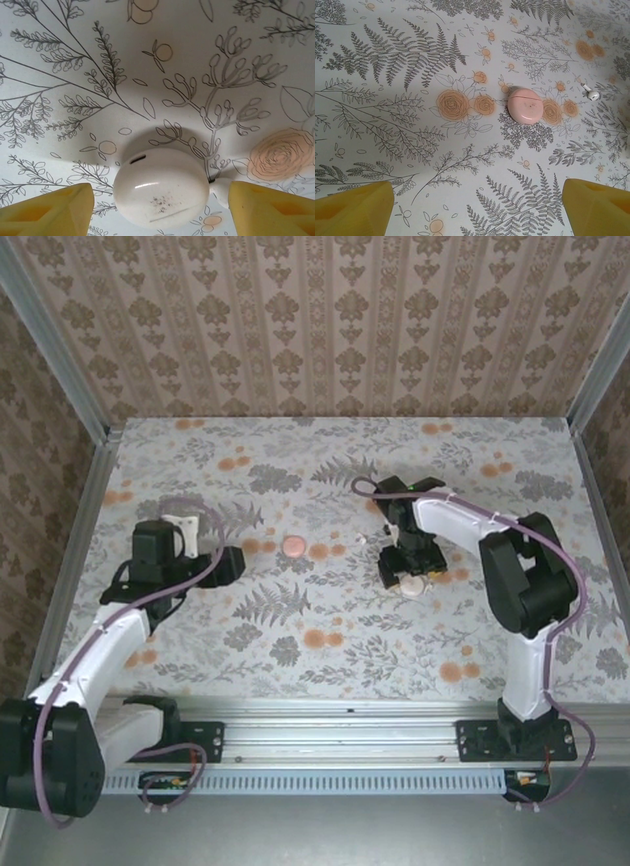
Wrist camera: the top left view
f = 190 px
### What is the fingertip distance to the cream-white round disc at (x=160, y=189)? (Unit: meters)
0.006

